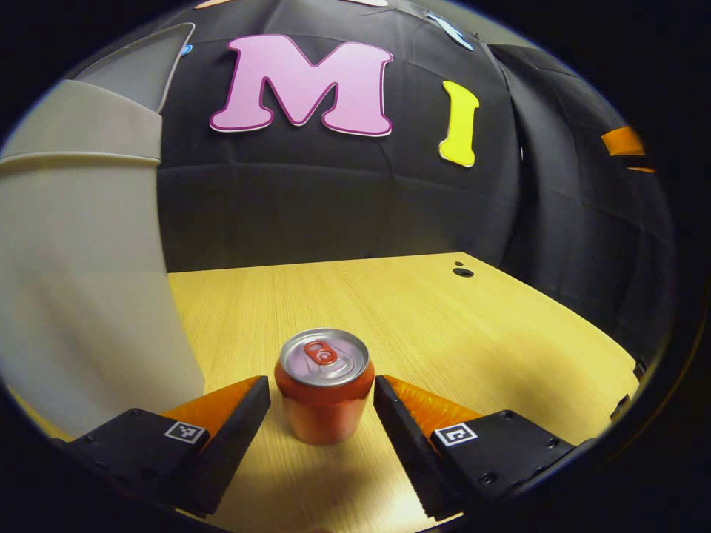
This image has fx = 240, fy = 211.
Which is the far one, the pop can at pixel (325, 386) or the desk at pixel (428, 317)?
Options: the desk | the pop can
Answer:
the desk
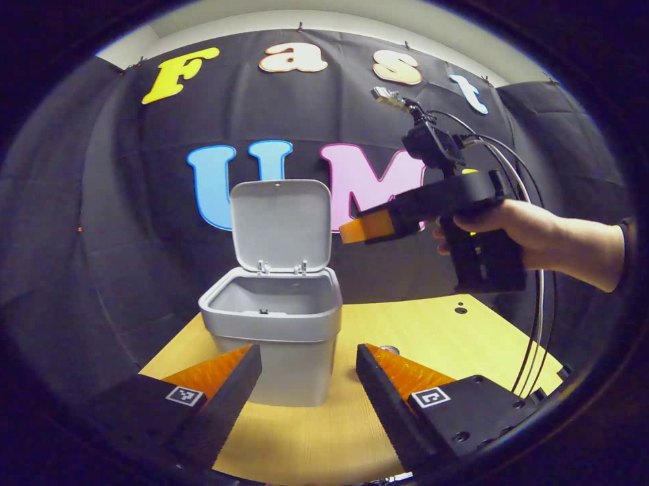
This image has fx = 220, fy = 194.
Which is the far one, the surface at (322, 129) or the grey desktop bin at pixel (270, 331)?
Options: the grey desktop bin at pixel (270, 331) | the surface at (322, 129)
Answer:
the surface at (322, 129)
